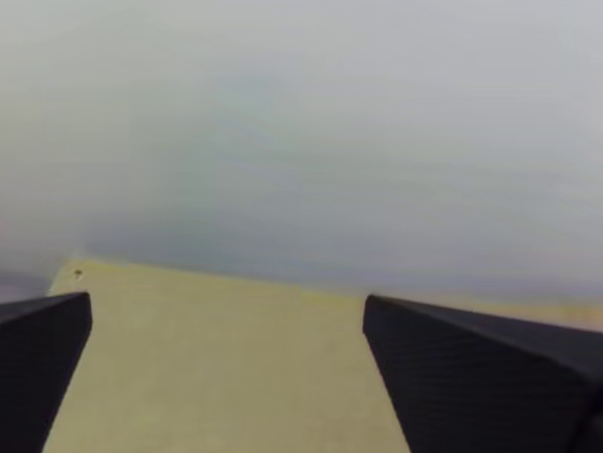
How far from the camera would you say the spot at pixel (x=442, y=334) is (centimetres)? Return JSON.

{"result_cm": 8.1}

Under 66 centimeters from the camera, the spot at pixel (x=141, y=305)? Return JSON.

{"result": true}

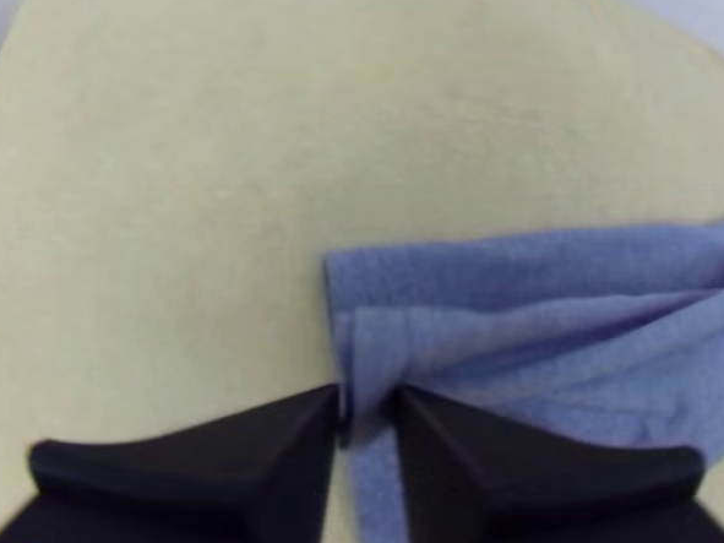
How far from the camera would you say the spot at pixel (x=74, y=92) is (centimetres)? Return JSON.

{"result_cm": 17.4}

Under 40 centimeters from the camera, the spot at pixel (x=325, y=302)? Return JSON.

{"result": true}

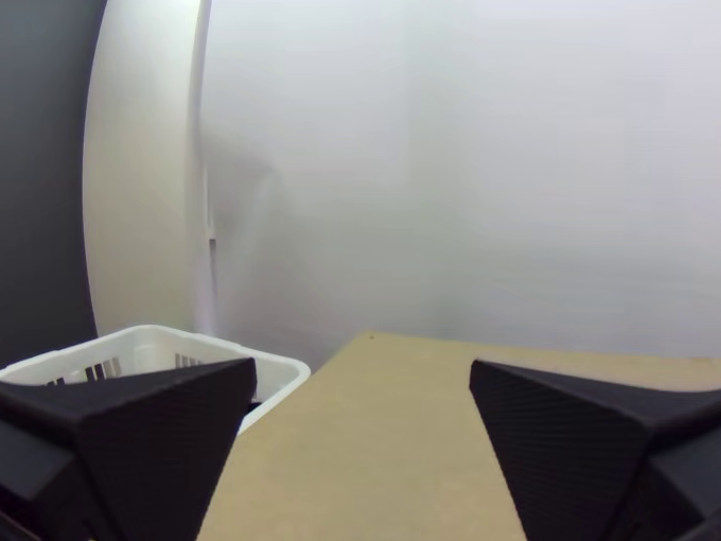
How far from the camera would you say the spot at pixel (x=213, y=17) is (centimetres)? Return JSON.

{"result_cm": 66.8}

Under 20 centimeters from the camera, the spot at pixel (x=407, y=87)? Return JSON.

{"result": false}

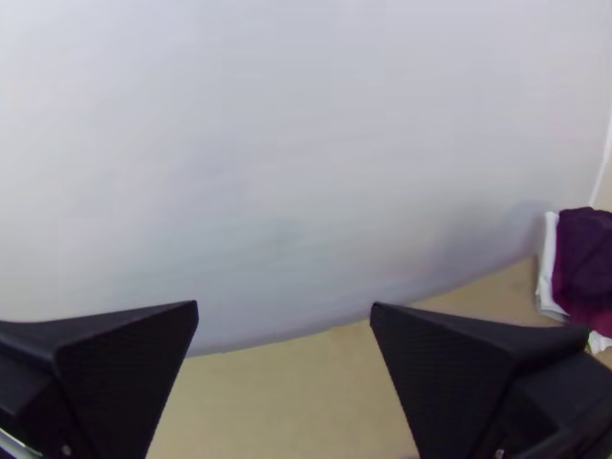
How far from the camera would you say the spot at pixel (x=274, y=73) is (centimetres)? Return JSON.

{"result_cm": 26.4}

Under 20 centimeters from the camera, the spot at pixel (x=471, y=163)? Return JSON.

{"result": false}

